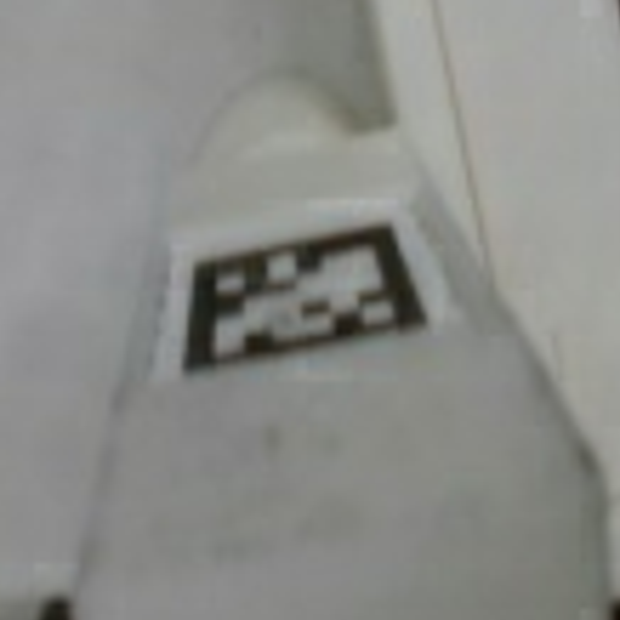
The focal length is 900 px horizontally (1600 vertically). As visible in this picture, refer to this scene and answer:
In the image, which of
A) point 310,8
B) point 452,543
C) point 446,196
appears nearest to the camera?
point 452,543

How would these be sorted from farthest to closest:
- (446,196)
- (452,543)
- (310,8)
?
(310,8) → (446,196) → (452,543)

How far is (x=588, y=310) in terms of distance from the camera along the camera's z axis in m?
0.121

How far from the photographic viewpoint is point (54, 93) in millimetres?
138

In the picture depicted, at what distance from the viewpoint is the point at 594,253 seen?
0.119 metres

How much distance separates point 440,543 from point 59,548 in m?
0.105

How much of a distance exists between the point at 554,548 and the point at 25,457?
0.354 ft

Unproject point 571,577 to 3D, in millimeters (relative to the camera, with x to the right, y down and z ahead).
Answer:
(17, 10, 60)

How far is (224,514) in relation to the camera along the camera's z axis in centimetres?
6.3

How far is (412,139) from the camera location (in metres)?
0.115

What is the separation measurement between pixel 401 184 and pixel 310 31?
0.035 metres

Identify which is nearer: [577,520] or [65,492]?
[577,520]

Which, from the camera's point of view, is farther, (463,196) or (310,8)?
(310,8)

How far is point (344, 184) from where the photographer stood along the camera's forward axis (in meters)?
0.111

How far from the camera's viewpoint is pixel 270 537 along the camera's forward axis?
0.061 m

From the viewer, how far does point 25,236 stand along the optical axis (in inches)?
5.58

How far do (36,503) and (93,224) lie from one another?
29mm

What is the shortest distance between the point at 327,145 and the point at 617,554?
5.1 cm

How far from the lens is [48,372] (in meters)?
0.146

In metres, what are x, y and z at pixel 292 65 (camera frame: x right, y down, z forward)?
(-0.003, -0.021, 0.138)

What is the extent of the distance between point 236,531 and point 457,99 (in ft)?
0.207

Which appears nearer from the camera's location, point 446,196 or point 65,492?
point 446,196

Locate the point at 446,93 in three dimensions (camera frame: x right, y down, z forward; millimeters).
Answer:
(17, -16, 114)
